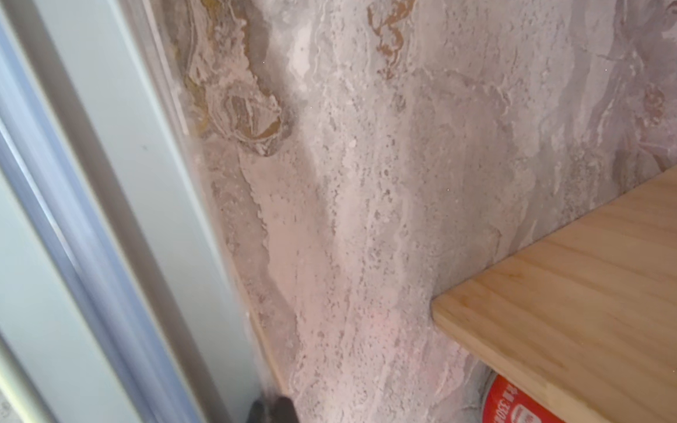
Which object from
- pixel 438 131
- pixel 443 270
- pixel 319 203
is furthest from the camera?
pixel 443 270

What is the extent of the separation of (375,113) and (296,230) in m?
0.055

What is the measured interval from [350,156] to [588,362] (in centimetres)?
10.9

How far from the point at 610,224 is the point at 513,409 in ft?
0.334

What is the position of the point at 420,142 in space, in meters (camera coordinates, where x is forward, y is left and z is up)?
(0.181, -0.034, 0.029)

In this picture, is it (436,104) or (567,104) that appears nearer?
(436,104)

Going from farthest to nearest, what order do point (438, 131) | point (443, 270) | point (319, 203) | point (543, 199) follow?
1. point (543, 199)
2. point (443, 270)
3. point (438, 131)
4. point (319, 203)

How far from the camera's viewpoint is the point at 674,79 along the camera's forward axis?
261mm

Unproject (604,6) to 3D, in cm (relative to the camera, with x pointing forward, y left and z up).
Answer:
(21.9, -12.8, 9.5)

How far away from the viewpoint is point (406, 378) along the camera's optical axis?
209 millimetres

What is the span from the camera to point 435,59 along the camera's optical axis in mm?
175

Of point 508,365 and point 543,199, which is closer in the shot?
point 508,365

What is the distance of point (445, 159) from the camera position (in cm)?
19.0

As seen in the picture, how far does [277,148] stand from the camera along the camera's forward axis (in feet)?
0.485

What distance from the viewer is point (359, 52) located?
6.16 inches

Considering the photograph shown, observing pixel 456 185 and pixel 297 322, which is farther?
pixel 456 185

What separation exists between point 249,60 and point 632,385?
163 mm

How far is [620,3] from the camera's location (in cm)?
22.4

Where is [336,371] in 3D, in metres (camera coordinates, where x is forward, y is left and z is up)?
(0.186, 0.002, -0.069)

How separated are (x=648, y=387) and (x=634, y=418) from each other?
0.56 inches

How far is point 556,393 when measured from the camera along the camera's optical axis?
6.07 inches

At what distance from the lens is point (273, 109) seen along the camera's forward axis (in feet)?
0.471

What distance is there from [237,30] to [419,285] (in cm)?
13.5
